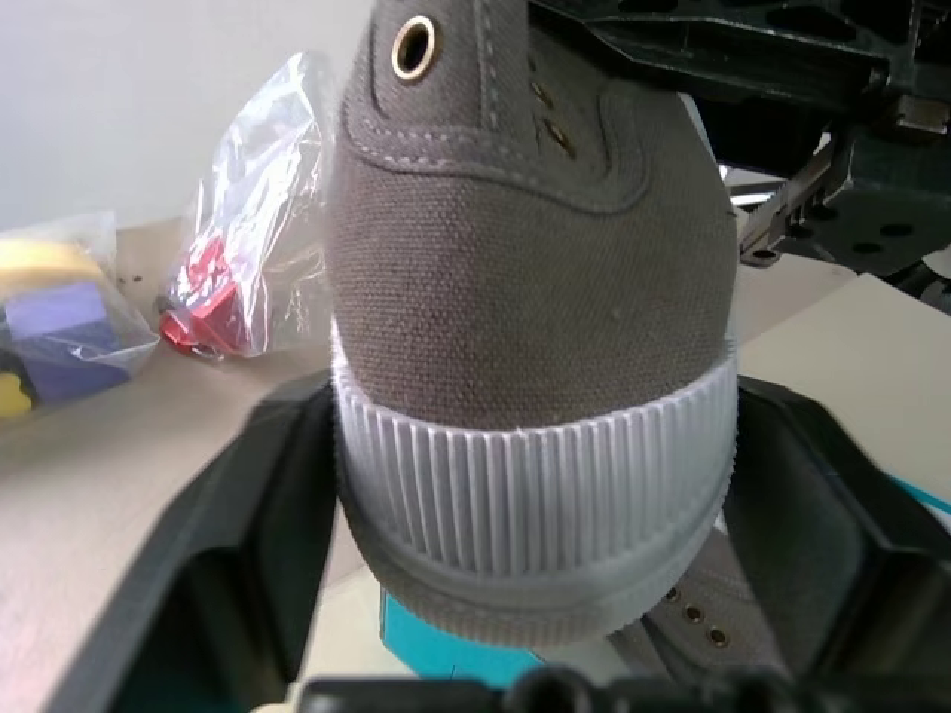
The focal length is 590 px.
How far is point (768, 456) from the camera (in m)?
0.078
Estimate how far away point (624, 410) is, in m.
0.072
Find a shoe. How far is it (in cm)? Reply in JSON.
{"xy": [532, 245], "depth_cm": 6.9}
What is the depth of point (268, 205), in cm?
34.9
